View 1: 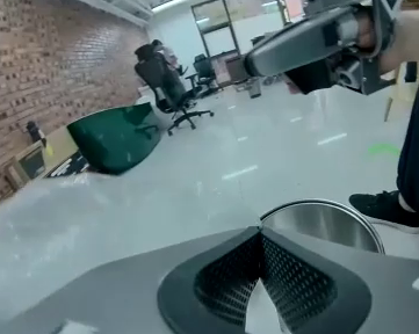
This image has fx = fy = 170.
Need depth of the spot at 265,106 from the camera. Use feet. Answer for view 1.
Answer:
6.4 ft.
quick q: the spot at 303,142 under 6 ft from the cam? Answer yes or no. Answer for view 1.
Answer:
Yes.
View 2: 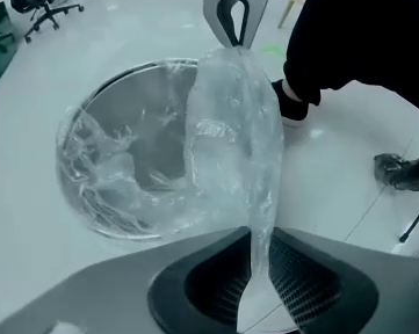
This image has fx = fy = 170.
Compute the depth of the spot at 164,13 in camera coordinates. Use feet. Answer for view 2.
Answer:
3.3 ft.
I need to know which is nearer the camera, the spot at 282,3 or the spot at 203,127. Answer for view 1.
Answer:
The spot at 203,127.
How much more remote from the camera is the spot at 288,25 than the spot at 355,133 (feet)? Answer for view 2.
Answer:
1.3 ft.
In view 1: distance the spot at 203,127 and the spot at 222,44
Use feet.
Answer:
10.6 ft.
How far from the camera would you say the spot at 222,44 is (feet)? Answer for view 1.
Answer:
12.7 ft.
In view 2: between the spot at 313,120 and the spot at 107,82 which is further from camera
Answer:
The spot at 313,120.
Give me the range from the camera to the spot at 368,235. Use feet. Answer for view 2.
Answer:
1.2 ft.
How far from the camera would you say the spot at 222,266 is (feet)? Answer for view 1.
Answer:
0.3 ft.
